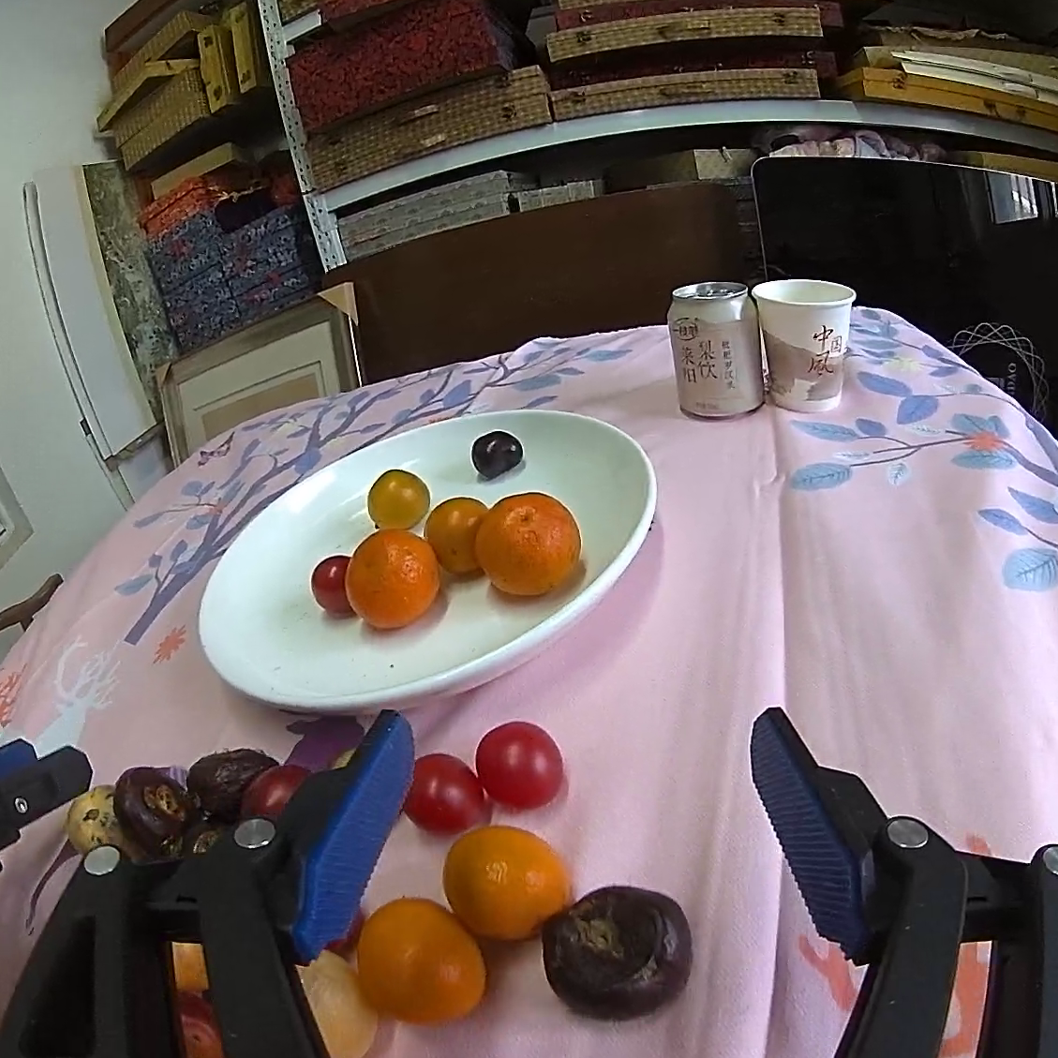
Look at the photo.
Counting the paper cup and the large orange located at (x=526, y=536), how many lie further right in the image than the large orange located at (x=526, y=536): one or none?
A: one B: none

A

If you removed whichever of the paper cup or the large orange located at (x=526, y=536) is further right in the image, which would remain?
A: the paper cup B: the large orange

B

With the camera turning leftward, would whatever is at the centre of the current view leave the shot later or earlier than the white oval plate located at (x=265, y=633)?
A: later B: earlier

B

